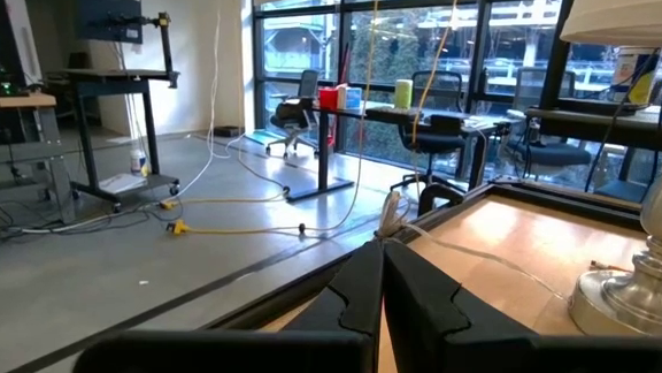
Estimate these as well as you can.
From where the picture was taken, pixel <28, 370> is about 1.28 meters away.
Seen from the camera, pixel <129, 85> lies at a depth of 2.57 meters.
For pixel <49, 199> versus pixel <480, 282>, closer to the camera is pixel <480, 282>.
In this photo, of pixel <205, 56> and pixel <349, 51>, the one closer to the camera is pixel <349, 51>.
The camera sees pixel <480, 47> at a depth of 3.09 meters.
